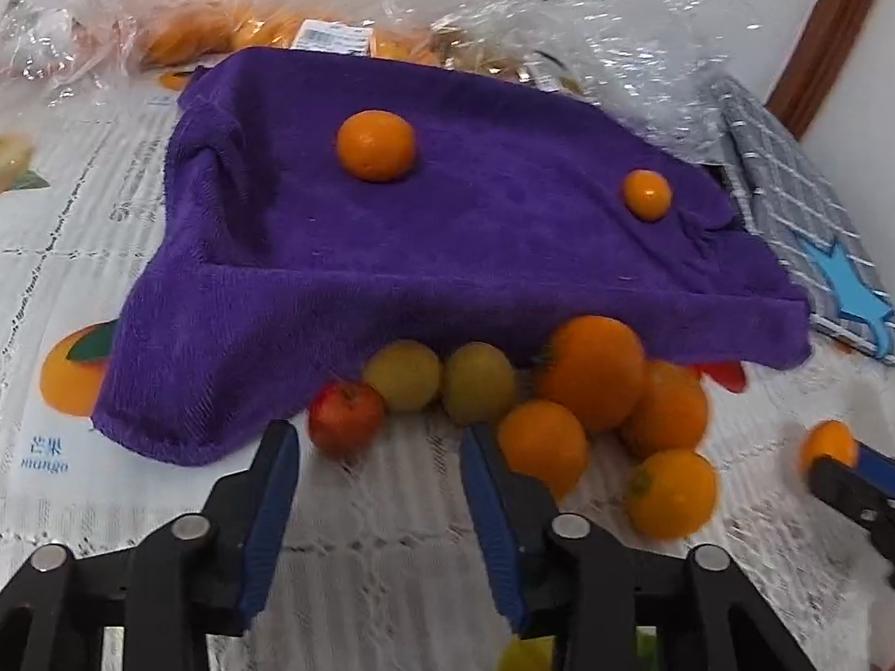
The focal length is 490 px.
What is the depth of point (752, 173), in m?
0.324
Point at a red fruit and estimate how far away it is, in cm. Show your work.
Pixel: (345, 416)
Opposite edges: (320, 450), (368, 386)
Apparent span = sqrt((368 - 320)**2 + (450 - 386)**2) = 80 px
Real span ~ 2.4 cm
Depth = focal length * real span / apparent span = 490 * 2.4 / 80 = 14.7 cm
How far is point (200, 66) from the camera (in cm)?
29.8
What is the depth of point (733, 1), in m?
0.243
